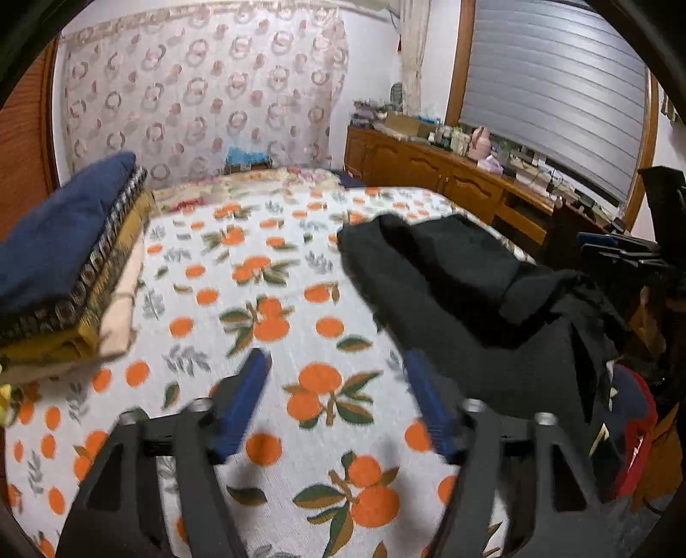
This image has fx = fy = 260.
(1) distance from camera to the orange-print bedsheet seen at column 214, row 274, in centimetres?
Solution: 24.6 cm
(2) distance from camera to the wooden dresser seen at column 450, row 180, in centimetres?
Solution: 136.8 cm
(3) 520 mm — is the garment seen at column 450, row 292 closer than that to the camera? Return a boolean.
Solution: true
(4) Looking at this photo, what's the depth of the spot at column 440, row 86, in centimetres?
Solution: 150.2 cm
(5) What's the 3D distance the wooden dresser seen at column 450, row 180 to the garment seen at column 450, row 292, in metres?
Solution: 1.418 m
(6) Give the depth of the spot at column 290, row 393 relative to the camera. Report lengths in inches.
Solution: 6.5 in
